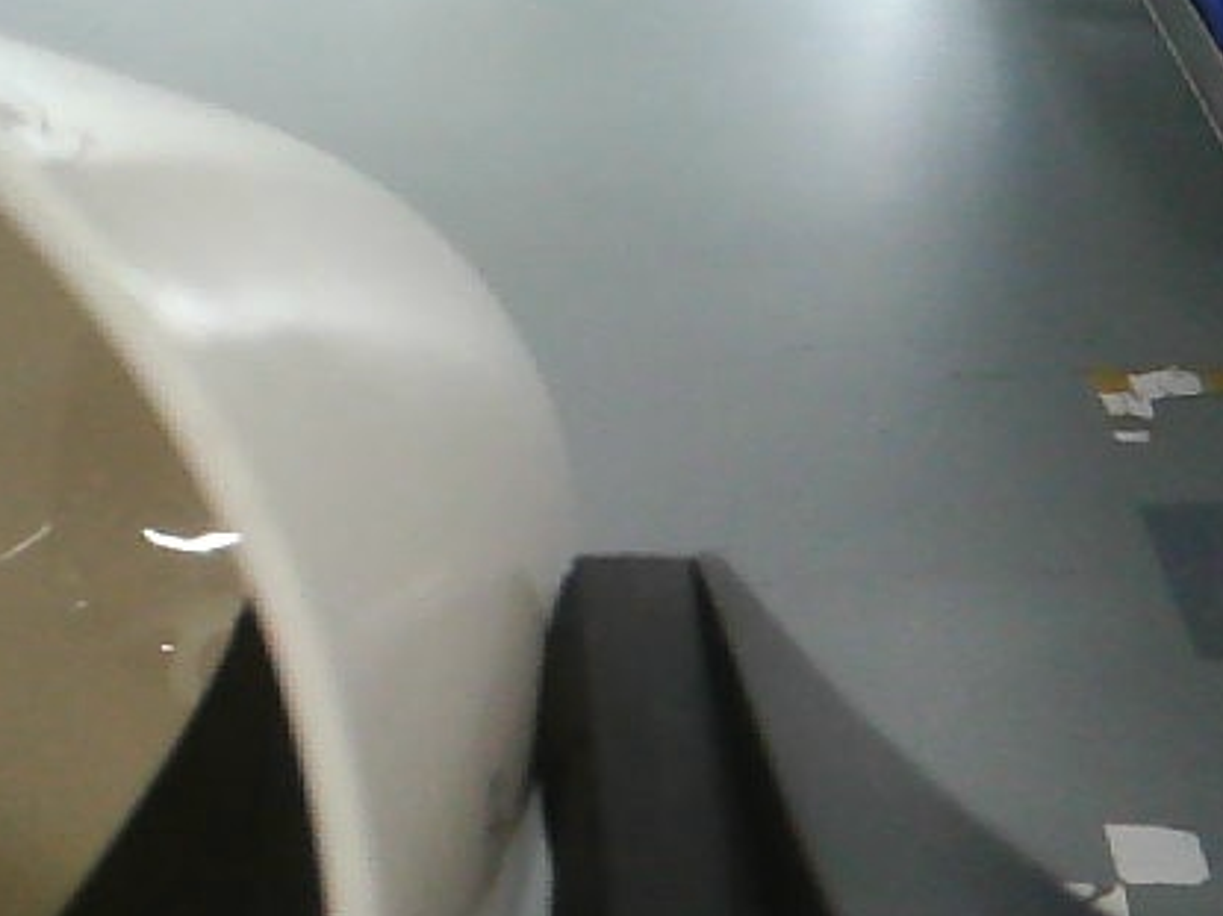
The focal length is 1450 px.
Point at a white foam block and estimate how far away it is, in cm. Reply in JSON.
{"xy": [1147, 852], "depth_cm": 112.1}
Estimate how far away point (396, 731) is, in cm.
8.3
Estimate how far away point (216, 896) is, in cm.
7.7
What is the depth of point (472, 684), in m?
0.096
